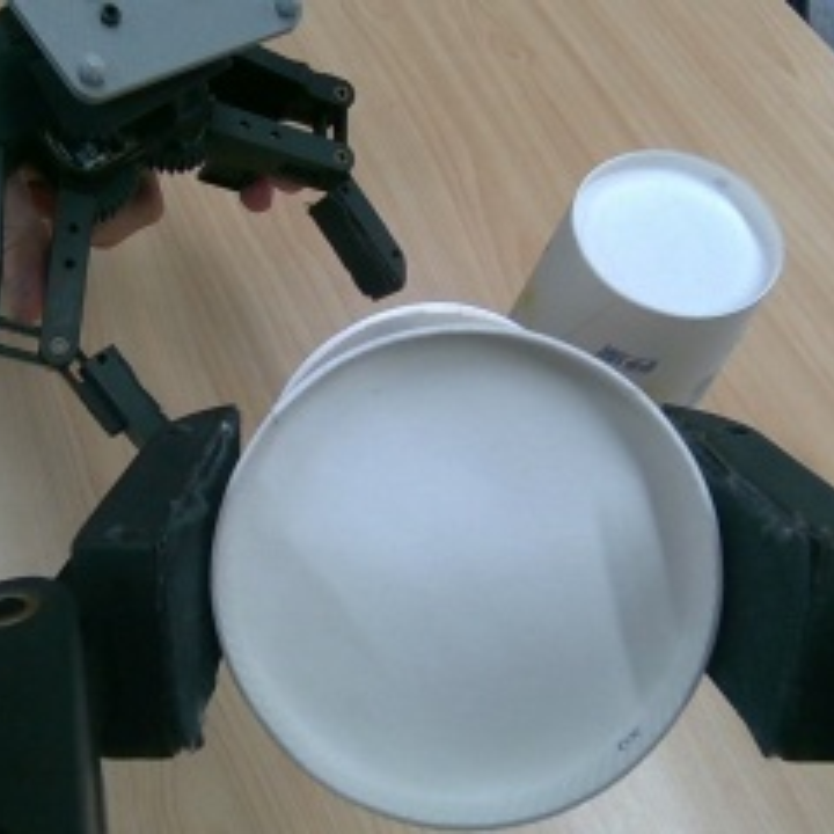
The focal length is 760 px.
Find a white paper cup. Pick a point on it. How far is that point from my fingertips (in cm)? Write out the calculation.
Where the fingertips would meet: at (440, 460), depth ≈ 11.2 cm
White paper cup: at (651, 283), depth ≈ 18.1 cm
Ahead = object depth − fingertip depth = 18.1 − 11.2 = 6.9 cm
Right of the fingertips ≈ 5.6 cm
Down from the fingertips ≈ -3.8 cm
Straight-line distance = √(ahead² + right² + down²) = √(6.9² + 5.6² + (-3.8)²) = 9.7 cm
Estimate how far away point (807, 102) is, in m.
0.463
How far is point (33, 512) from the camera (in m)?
0.330
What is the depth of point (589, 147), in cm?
43.9
